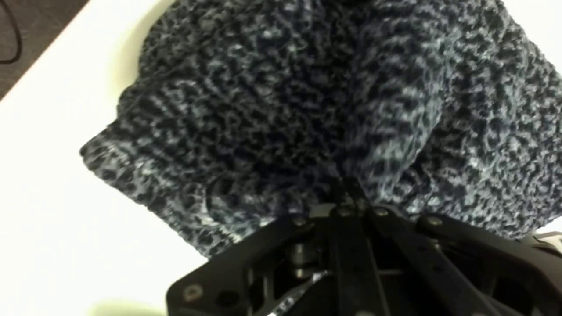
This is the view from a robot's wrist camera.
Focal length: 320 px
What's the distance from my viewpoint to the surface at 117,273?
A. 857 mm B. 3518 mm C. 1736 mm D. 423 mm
D.
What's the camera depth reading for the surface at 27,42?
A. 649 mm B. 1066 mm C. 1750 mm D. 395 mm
B.
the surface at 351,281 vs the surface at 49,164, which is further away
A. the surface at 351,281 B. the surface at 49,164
B.
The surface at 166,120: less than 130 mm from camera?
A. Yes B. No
B.
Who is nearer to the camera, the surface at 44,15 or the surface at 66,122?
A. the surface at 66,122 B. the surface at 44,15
A.
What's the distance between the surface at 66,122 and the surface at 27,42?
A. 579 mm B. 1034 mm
B.
